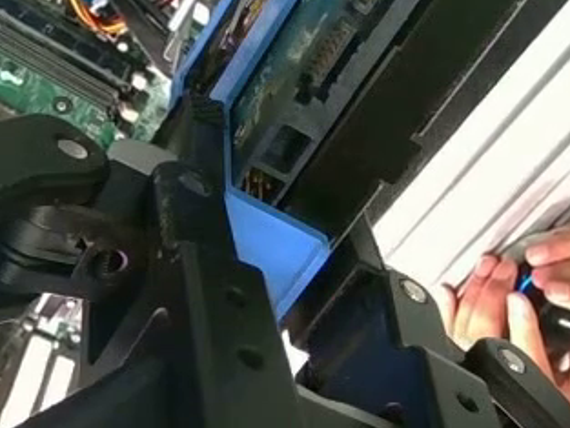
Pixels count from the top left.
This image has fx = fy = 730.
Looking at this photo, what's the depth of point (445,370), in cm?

9.9 centimetres

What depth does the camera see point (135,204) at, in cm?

11.2 centimetres

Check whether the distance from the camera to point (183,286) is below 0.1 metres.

Yes

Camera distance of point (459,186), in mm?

477 millimetres

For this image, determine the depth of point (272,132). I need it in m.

0.125 metres

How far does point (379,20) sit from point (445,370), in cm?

5.5 centimetres

